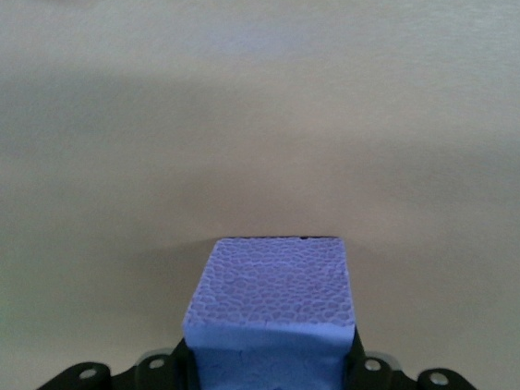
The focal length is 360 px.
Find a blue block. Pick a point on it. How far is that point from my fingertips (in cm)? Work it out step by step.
Where the fingertips would meet: at (275, 343), depth ≈ 16.4 cm
Blue block: at (270, 322), depth ≈ 11.9 cm
Ahead = object depth - fingertip depth = 11.9 - 16.4 = -4.5 cm
Right of the fingertips ≈ 0.1 cm
Down from the fingertips ≈ -2.4 cm
Distance = √(ahead² + right² + down²) = √((-4.5)² + 0.1² + (-2.4)²) = 5.1 cm
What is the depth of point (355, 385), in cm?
10.1
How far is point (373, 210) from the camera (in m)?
0.160
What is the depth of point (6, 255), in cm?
17.3
